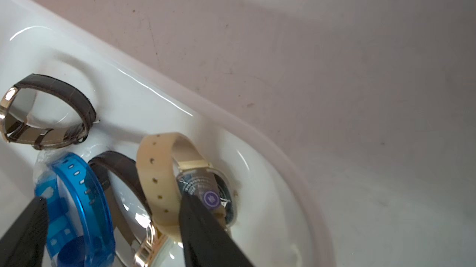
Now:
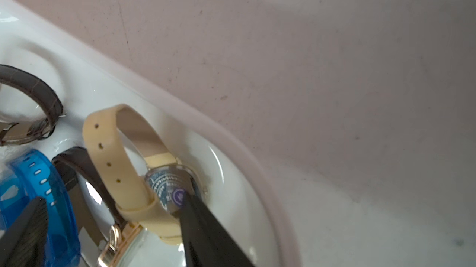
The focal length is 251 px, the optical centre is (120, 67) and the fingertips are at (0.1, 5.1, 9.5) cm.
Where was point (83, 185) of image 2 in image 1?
[114, 186]
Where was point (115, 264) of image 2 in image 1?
[151, 261]
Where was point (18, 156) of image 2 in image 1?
[56, 159]
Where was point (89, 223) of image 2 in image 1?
[121, 223]
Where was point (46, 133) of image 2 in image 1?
[81, 137]
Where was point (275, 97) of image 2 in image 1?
[300, 104]
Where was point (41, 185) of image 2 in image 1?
[80, 185]
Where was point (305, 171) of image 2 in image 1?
[332, 173]
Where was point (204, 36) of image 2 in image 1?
[230, 48]
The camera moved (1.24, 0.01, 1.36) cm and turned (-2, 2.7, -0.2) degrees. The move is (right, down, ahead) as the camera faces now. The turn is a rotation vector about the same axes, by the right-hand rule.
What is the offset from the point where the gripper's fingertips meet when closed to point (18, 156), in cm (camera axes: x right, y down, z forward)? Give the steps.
Same point in image 1: (56, 159)
Lens distortion: small
Corrected for the turn = (56, 159) rotated by (2, -2.7, 0.2) degrees = (44, 150)
Shift in x = 44 - 18 = 26 px
Pixels from centre = 44 - 120 = -76 px
Depth = (focal length * move right - pixels from centre * move ahead) / shift = (251 * 1.24 - (-76) * 1.36) / 26 = (311.24 - (-103.36)) / 26 = 414.6 / 26 = 15.9 cm
Right of the camera ~ -6.5 cm
Down from the camera ~ 5.3 cm
From the fingertips = (right, down, depth) - fingertips = (-6.5, 5.3, 15.9) - (0.1, 5.1, 9.5) = (-6.6, 0.2, 6.4) cm
Is that point where the fingertips would close? no
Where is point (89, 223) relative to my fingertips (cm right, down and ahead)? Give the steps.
Same point in image 1: (121, 223)
Lens distortion: small
Corrected for the turn = (121, 223) rotated by (2, -2.7, 0.2) degrees = (109, 211)
Shift in x = 109 - 89 = 20 px
Pixels from centre = 109 - 120 = -11 px
Depth = (focal length * move right - pixels from centre * move ahead) / shift = (251 * 1.24 - (-11) * 1.36) / 20 = (311.24 - (-14.96)) / 20 = 326.2 / 20 = 16.3 cm
Right of the camera ~ -2.0 cm
Down from the camera ~ 9.5 cm
From the fingertips = (right, down, depth) - fingertips = (-2.0, 9.5, 16.3) - (0.1, 5.1, 9.5) = (-2.1, 4.4, 6.8) cm
Is that point where the fingertips would close? no
